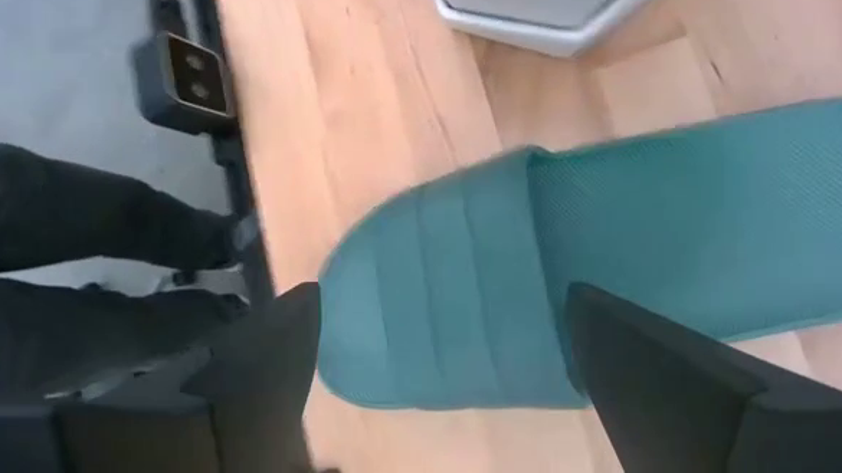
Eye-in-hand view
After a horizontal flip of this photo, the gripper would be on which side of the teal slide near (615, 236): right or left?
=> right
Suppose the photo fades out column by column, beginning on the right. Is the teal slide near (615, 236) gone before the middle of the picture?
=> yes
